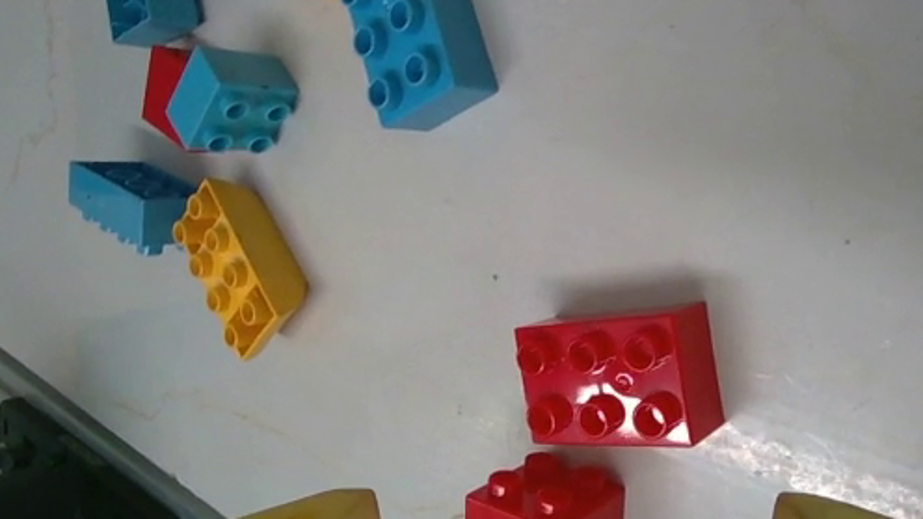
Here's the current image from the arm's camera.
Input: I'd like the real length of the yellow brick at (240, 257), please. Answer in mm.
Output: About 64 mm, I think.
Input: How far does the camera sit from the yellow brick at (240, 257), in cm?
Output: Looks like 26.7 cm.
